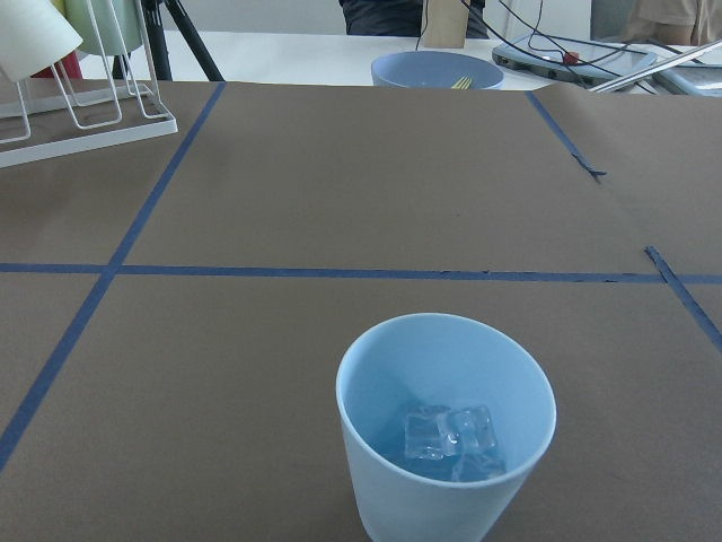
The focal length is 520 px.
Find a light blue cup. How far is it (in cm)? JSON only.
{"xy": [430, 358], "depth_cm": 22.2}
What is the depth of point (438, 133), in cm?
57.3
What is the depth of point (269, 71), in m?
1.05
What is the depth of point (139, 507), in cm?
23.5
